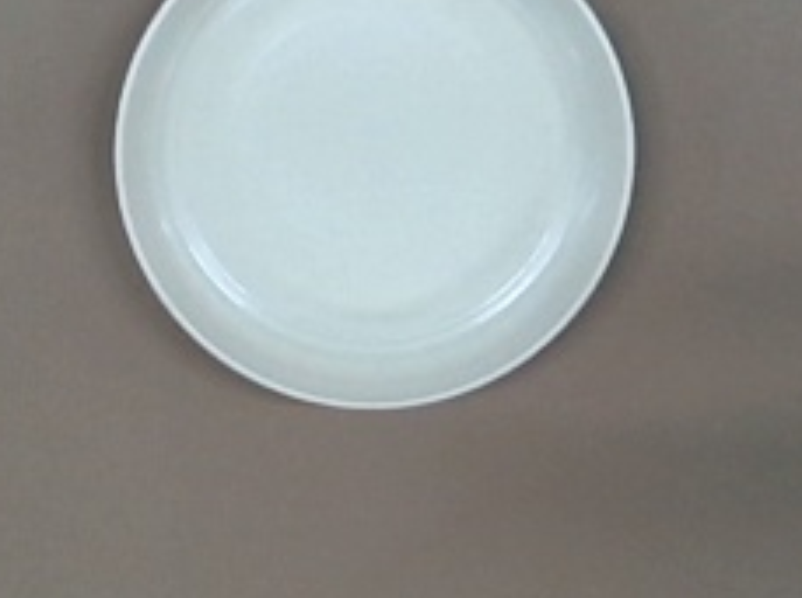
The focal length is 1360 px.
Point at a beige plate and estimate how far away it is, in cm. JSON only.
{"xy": [372, 155], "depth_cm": 53.8}
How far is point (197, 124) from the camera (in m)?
0.53
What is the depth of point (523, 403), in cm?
56.3
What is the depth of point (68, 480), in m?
0.57
